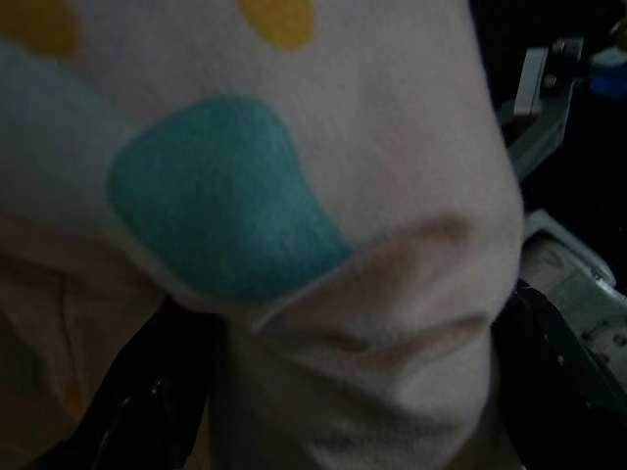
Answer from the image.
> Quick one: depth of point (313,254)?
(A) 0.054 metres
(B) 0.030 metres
(A) 0.054 metres
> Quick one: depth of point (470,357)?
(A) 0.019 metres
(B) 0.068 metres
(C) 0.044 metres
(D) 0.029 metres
(B) 0.068 metres
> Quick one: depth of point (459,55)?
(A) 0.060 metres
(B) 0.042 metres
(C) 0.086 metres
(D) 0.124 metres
(A) 0.060 metres
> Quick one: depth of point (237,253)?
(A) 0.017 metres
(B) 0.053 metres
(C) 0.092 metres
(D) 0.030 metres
(B) 0.053 metres
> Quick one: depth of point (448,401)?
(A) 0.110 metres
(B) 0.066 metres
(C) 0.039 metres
(B) 0.066 metres
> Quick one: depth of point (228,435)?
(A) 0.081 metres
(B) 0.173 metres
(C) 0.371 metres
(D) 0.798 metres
(A) 0.081 metres
